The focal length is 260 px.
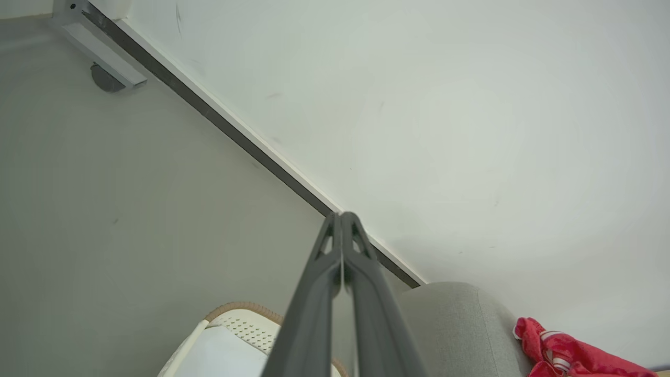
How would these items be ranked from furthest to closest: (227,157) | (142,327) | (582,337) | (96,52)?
(582,337) > (227,157) > (96,52) > (142,327)

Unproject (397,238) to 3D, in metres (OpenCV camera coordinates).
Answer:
(0.211, 0.137, 0.880)

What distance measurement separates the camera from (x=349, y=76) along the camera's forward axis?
1.931 ft

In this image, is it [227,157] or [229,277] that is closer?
[229,277]

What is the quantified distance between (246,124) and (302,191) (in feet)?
0.84

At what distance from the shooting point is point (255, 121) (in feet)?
2.30

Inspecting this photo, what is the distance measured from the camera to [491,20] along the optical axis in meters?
0.48

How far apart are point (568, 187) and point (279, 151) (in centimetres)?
79.0

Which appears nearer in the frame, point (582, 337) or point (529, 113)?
point (529, 113)

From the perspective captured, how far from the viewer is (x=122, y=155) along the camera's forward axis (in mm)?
504

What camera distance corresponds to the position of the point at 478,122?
601mm

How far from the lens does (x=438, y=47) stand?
52.4cm

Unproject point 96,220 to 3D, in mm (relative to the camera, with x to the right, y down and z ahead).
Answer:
(-409, 37, 422)

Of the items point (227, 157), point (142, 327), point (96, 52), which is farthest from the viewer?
point (227, 157)

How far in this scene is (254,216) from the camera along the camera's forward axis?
0.67 metres

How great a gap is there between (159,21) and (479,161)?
854 millimetres

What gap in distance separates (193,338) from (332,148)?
1.762 feet

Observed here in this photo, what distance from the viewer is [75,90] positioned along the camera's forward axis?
496 mm

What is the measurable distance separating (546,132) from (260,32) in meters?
0.70

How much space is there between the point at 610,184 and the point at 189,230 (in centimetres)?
102.7

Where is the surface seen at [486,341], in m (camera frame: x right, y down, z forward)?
(0.312, 0.297, 0.517)

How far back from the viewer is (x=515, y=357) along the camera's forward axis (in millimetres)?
508

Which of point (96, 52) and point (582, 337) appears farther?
point (582, 337)
